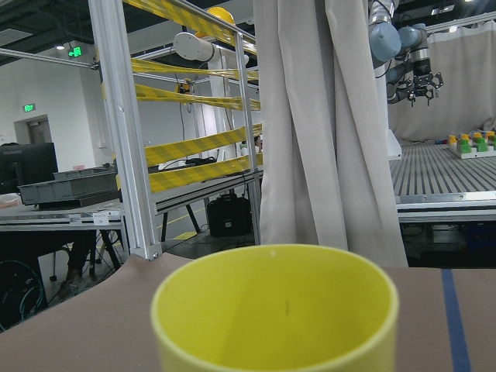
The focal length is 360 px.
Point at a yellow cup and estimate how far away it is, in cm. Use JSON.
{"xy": [298, 308], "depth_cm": 14.5}
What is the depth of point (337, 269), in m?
0.14
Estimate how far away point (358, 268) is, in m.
0.13
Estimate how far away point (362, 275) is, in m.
0.12
